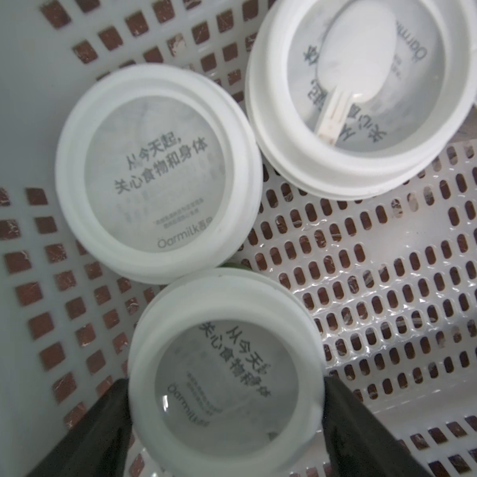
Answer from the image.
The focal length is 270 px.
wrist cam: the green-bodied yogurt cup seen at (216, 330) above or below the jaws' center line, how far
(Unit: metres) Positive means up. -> 0.022
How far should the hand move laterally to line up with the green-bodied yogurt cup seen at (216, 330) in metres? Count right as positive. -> -0.003
